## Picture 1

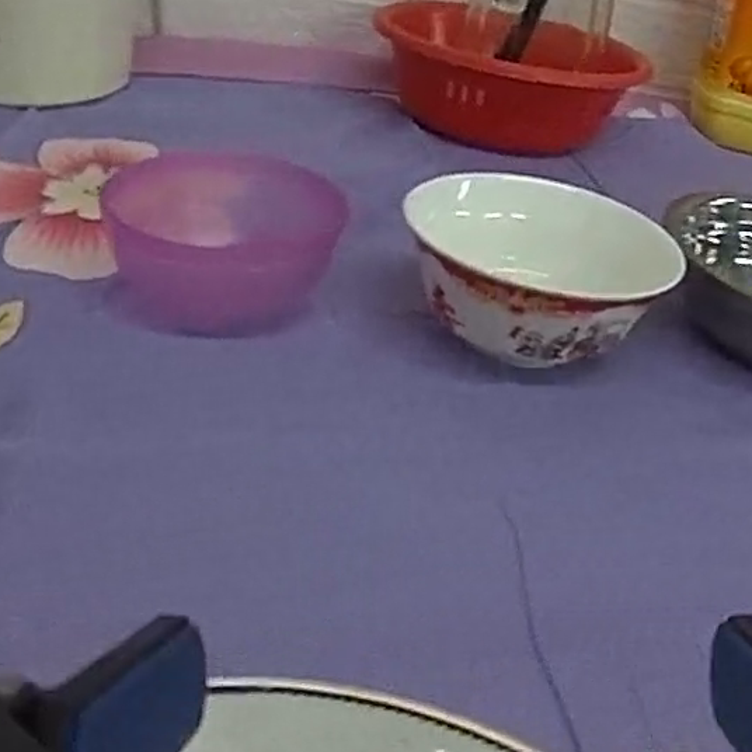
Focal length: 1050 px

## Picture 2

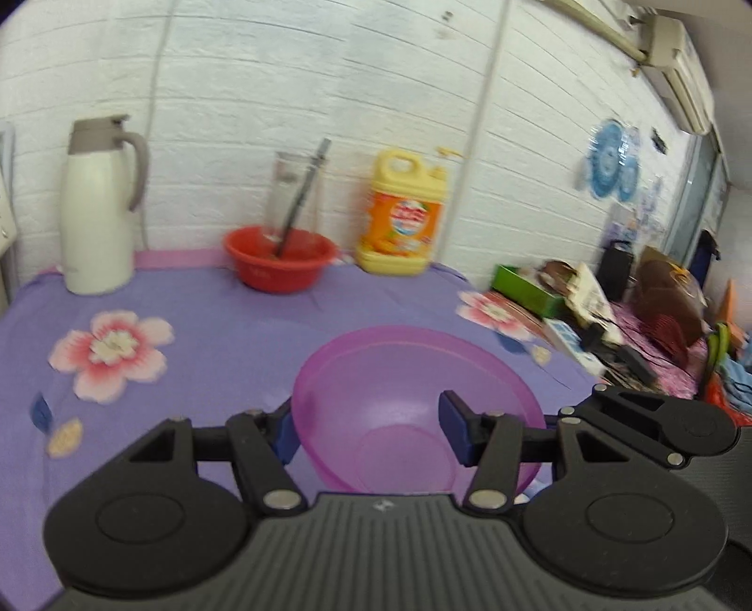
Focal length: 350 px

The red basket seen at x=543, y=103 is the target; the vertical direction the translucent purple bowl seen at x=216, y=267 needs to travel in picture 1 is up.
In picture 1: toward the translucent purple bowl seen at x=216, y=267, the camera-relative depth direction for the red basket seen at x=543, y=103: closer
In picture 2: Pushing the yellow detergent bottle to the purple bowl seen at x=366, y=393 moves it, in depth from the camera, closer
